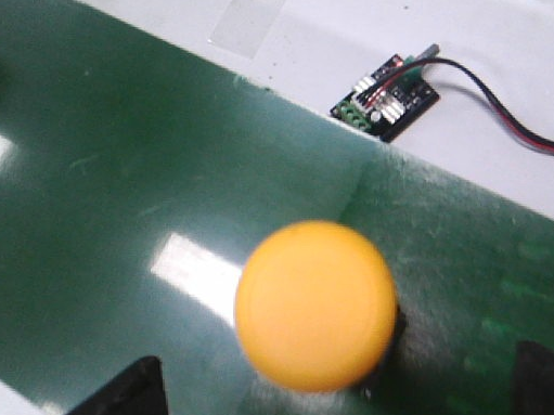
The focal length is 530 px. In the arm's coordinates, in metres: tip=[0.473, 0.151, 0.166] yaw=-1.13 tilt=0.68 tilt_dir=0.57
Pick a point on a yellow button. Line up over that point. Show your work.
Yellow button: at (316, 300)
Spot straight below the gripper: (346, 391)
Error right in the picture ≈ -0.005 m
Error up in the picture ≈ 0.019 m
Picture right, in the arm's axes = (cos(yaw), sin(yaw)) = (cos(-1.13), sin(-1.13)) = (0.427, -0.904)
Picture up, in the arm's axes = (-sin(yaw), cos(yaw)) = (0.904, 0.427)
Move = error right * picture right + error up * picture up = -0.005 * (0.427, -0.904) + 0.019 * (0.904, 0.427) = (0.015, 0.013) m
Target = tip + move = (0.473, 0.151) + (0.015, 0.013) = (0.488, 0.164) m
Length of the move = sqrt(0.015^2 + 0.013^2) = 0.01985 m
Lined up to begin with (within 0.02 m)? 0.01985 < 0.02, so yes
